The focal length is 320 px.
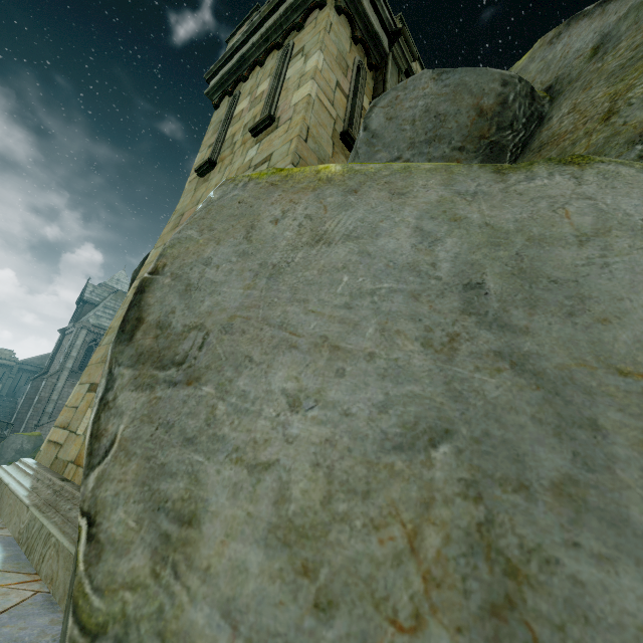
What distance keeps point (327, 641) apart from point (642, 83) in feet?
8.49

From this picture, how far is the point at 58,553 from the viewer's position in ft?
7.82

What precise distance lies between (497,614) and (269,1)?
10222 millimetres

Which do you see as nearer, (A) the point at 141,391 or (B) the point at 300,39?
(A) the point at 141,391

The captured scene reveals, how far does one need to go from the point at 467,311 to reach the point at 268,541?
838 millimetres

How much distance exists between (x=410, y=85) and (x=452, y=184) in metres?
1.96

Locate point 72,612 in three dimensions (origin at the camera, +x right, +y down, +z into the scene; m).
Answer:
(-0.60, 0.70, 0.77)

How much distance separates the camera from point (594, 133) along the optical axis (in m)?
1.70

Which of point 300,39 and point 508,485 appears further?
point 300,39

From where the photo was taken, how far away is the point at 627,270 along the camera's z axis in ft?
3.13

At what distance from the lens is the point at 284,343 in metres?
1.07

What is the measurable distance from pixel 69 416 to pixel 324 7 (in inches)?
305

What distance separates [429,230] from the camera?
122cm

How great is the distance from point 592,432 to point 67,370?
145 feet

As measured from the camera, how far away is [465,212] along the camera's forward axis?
1245 millimetres

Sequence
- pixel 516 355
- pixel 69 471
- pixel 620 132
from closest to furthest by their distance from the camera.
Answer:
pixel 516 355 < pixel 620 132 < pixel 69 471

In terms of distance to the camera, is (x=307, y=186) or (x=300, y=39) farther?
(x=300, y=39)

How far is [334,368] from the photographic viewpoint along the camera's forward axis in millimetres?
981

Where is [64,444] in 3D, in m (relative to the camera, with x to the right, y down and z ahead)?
(-3.35, 1.60, 4.19)

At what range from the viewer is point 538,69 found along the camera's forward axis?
2.89 meters

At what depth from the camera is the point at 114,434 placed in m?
1.04

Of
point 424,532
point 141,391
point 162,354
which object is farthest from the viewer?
point 162,354

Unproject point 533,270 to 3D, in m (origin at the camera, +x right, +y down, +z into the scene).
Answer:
(0.69, -0.16, 1.04)
